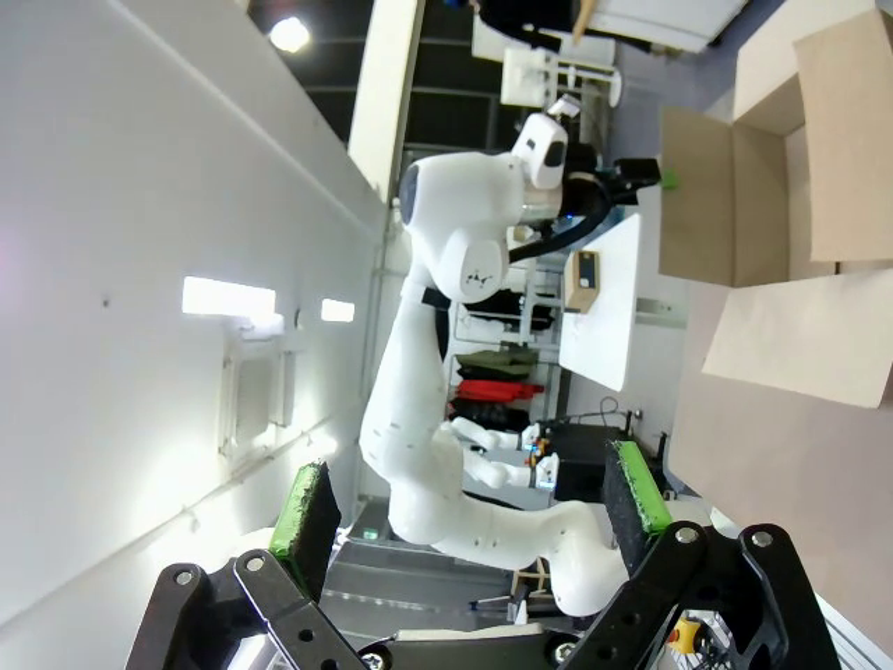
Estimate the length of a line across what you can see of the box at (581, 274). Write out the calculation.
True span: about 24.9 cm
Opposite edges: (581, 250), (581, 311)
Span in pixels = 311 - 250 = 61 px
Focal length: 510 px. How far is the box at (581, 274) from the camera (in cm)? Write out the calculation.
Distance from the camera = focal length * true span / span in pixels = 510 * 24.9 / 61 = 208.2 cm
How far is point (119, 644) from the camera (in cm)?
157.5
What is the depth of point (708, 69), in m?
2.38
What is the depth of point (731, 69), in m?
2.09
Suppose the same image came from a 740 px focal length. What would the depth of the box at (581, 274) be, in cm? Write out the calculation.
Distance from the camera = focal length * true span / span in pixels = 740 * 24.9 / 61 = 302.1 cm
